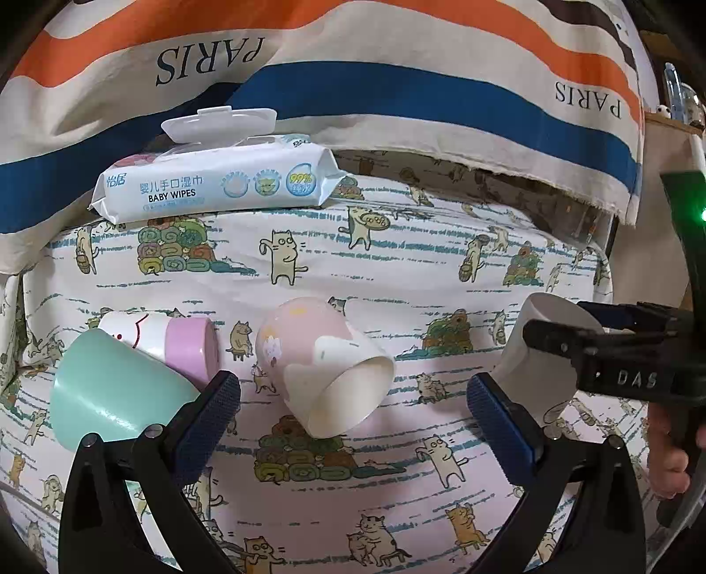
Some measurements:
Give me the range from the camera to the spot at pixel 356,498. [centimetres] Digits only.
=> 15.1
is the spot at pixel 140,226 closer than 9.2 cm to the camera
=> No.
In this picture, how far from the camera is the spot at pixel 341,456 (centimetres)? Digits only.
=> 18.2
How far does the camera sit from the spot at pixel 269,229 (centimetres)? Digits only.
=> 21.0
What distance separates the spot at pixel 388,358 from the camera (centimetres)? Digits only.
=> 18.8
